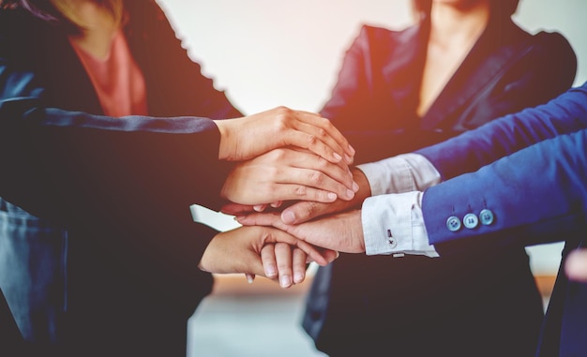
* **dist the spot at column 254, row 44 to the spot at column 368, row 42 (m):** 0.154
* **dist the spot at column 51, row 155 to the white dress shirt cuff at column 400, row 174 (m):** 0.379
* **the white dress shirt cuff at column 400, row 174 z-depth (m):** 0.729
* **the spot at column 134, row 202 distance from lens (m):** 0.666
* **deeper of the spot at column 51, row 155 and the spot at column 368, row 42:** spot at column 368, row 42
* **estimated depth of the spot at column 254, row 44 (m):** 0.825
